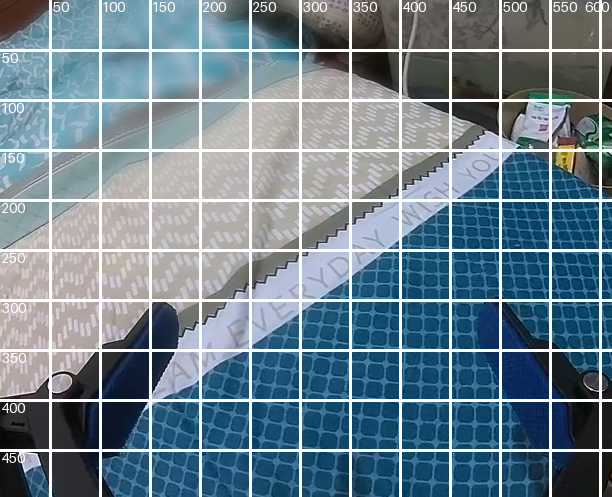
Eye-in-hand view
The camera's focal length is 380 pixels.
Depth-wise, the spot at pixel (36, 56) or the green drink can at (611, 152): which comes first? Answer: green drink can at (611, 152)
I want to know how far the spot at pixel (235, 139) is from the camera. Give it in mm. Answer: 452
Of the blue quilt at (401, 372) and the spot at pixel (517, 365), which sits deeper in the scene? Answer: blue quilt at (401, 372)
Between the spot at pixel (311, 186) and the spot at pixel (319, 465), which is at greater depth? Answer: spot at pixel (311, 186)
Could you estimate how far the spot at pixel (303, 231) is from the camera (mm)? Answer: 320
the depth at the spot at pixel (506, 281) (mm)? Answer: 246
